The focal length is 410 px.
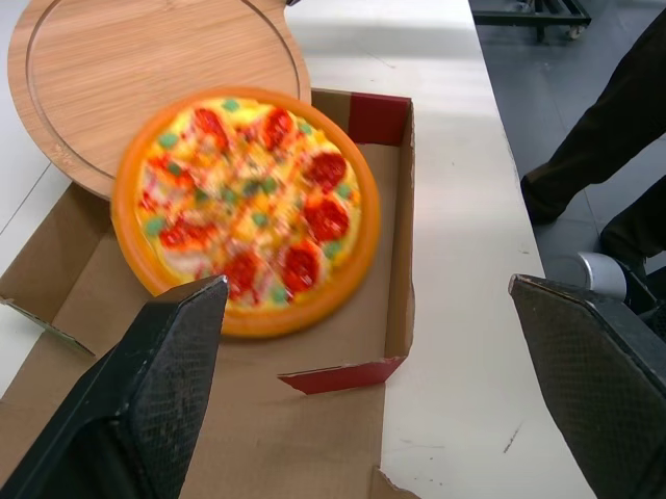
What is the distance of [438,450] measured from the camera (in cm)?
21.3

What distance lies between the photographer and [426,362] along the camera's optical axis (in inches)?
9.47

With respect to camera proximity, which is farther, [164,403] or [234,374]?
[234,374]

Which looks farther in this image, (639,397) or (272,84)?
(272,84)

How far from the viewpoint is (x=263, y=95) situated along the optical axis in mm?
272

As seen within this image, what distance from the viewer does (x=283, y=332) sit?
23.6 cm

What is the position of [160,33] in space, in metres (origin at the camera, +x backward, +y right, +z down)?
(-0.290, -0.124, -0.155)

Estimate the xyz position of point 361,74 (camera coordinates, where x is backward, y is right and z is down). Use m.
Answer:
(-0.418, 0.027, -0.181)

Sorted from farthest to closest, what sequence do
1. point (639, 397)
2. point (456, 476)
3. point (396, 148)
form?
point (396, 148) > point (456, 476) > point (639, 397)

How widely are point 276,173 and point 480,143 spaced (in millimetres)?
196

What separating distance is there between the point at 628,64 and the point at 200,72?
0.919 meters

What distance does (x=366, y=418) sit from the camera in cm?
22.1

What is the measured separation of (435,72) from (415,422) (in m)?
0.350

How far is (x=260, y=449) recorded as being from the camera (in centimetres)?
21.1

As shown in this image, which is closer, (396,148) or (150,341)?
(150,341)

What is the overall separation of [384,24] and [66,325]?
1.476ft

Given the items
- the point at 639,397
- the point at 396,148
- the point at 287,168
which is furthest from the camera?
the point at 396,148

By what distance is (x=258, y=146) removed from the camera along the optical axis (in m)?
0.261

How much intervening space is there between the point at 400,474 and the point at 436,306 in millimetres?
101

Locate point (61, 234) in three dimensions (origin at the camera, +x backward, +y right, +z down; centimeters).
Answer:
(-25.3, -17.0, -1.0)

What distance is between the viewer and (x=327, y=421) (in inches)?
8.65

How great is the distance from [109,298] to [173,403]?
0.224 m

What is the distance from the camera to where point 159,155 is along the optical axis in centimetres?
24.8
